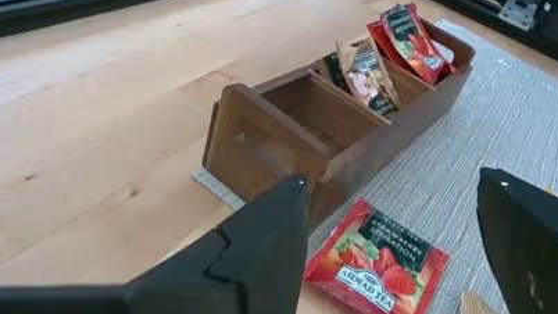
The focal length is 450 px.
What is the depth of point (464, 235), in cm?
30.2
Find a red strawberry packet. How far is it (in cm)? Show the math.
Pixel: (376, 267)
Endpoints: (328, 239), (429, 305)
Size in pixels = √((429 − 328)² + (305 − 239)²) = 121 px
Physical size ≈ 6.6 cm
Distance = focal length × physical size ÷ size in pixels = 450 × 6.6 ÷ 121 = 24.5 cm
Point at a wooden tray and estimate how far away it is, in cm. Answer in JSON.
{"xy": [293, 127], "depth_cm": 24.1}
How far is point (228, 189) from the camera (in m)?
0.271
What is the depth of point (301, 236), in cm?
9.3
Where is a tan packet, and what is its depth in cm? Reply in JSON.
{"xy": [367, 78], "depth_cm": 33.2}
